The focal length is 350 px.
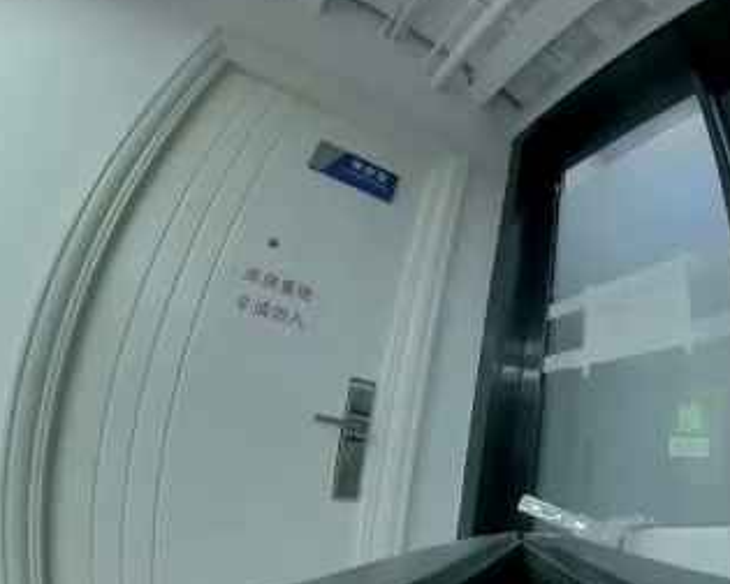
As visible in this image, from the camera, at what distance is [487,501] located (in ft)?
2.820

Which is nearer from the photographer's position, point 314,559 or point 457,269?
point 314,559

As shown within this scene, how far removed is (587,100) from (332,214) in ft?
3.820

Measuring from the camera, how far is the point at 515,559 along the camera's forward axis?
75 millimetres

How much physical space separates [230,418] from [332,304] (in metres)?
0.402

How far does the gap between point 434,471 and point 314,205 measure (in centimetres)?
87.1

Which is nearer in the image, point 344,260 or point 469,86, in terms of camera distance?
point 344,260

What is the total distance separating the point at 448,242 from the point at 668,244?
0.700 m

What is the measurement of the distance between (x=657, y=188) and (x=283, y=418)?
1238mm

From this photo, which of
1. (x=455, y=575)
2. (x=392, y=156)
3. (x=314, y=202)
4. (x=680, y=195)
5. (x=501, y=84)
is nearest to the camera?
(x=455, y=575)

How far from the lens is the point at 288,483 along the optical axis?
0.841 metres

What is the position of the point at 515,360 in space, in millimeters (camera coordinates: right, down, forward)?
(486, 218, 1064)

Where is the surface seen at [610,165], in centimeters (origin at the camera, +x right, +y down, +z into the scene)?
(82.5, -50.8, 104.8)

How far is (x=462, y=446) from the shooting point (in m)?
0.978

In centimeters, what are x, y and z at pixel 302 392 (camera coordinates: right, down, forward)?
(-17.2, 25.6, 93.6)

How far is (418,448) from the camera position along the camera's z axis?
93.1cm

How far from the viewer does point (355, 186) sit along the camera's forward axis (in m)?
1.204

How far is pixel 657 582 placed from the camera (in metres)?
0.041

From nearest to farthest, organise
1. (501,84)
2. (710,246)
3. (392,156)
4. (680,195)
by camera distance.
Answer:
(710,246) → (680,195) → (392,156) → (501,84)

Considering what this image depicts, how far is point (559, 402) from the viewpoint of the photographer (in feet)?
2.770

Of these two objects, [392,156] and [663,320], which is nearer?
[663,320]

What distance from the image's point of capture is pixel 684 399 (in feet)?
1.617

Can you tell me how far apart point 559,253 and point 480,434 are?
70.1 cm
